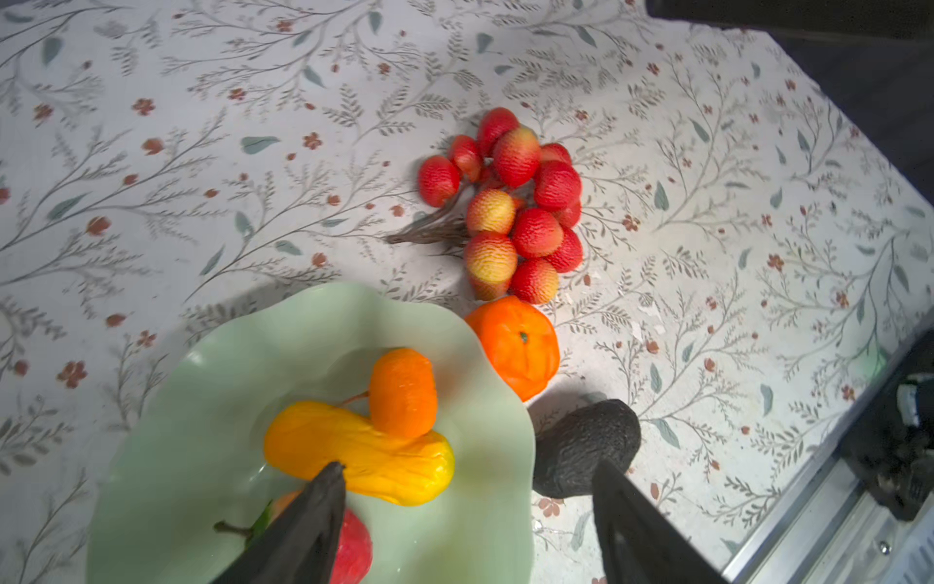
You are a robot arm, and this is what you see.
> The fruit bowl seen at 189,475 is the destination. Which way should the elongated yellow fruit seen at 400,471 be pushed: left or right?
left
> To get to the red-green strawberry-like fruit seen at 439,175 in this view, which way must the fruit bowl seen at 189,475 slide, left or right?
right
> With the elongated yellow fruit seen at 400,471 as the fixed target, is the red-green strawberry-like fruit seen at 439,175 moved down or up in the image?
down
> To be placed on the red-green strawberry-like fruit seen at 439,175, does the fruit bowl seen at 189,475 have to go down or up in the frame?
up
